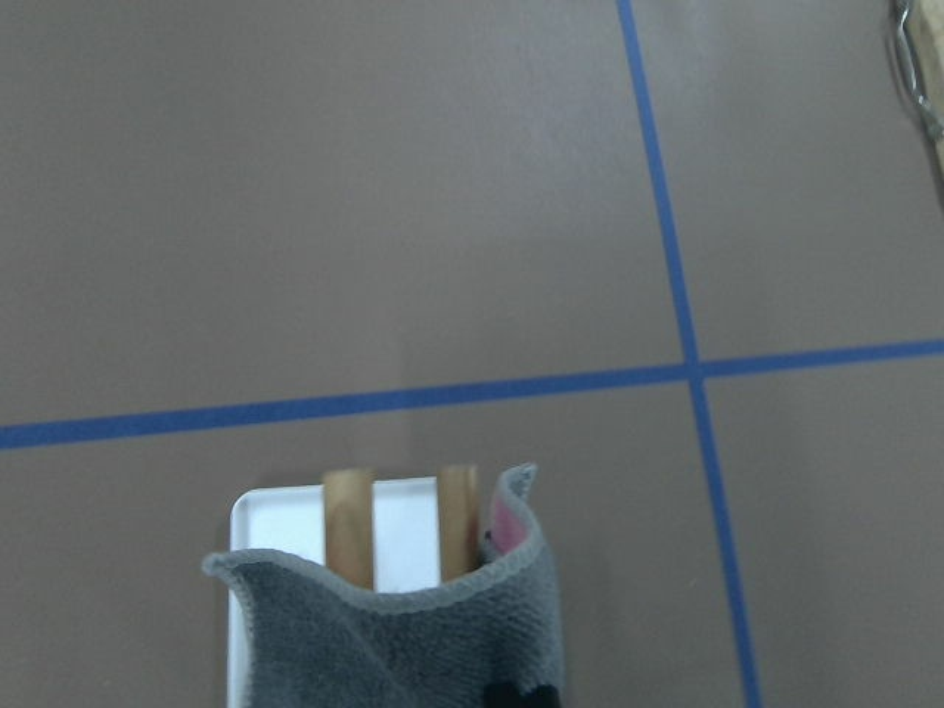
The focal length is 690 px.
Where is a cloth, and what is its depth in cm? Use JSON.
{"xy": [469, 642], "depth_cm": 17.4}
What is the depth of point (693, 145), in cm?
43.6
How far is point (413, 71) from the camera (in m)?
0.39
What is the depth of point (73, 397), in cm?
30.7
